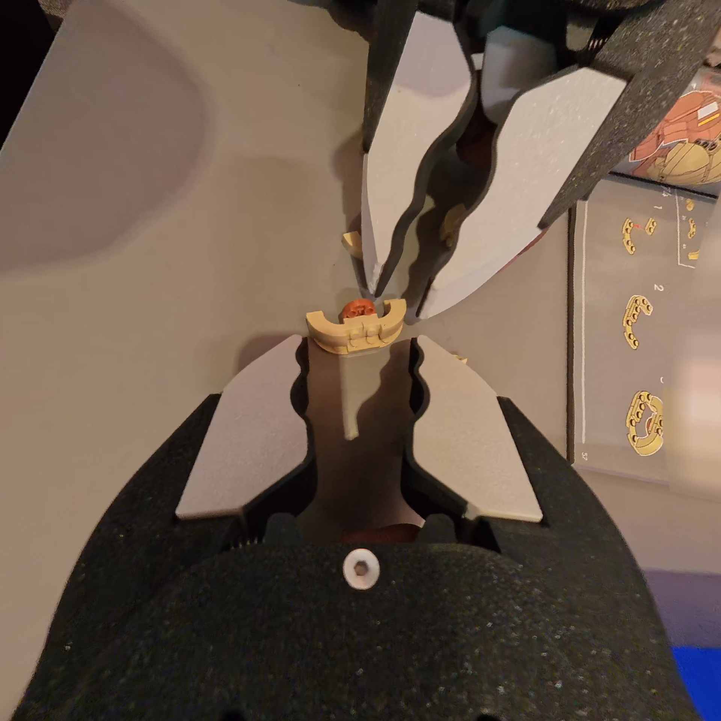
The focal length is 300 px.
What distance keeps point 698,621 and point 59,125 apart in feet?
1.304

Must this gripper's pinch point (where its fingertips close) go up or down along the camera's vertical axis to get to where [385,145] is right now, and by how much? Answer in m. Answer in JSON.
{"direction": "up", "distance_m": 0.070}

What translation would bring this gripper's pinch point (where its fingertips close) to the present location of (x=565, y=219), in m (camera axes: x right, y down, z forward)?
(0.126, -0.076, 0.041)

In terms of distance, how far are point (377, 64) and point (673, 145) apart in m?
0.177

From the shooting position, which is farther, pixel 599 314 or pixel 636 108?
pixel 599 314

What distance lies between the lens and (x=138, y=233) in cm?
15.0

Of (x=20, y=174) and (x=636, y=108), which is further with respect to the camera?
(x=20, y=174)

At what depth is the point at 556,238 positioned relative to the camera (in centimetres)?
18.1

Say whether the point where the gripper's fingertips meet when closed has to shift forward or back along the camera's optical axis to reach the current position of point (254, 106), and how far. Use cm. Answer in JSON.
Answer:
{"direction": "forward", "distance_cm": 3.1}

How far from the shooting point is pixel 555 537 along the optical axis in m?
0.058

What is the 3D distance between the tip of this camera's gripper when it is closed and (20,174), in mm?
186

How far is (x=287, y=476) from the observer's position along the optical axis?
68mm

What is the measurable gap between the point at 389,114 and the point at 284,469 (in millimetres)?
123

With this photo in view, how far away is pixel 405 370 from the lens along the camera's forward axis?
0.495 ft

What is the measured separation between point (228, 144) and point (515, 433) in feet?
0.655

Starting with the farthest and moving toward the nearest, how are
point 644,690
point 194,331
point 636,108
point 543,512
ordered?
point 194,331
point 636,108
point 543,512
point 644,690

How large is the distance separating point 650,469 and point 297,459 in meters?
0.183

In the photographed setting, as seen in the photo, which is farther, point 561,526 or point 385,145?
point 385,145

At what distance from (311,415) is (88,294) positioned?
11.8cm

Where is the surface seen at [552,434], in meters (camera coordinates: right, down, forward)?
(0.097, 0.037, 0.153)

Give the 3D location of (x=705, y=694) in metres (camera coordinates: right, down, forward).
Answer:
(0.117, 0.114, 0.103)

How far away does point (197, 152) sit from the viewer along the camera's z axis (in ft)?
0.538

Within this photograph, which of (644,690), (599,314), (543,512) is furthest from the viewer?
(599,314)

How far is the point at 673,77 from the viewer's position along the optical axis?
82 mm

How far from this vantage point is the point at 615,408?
158 mm

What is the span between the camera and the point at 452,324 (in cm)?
16.0

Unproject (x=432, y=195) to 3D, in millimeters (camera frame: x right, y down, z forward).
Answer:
(42, -96, 176)
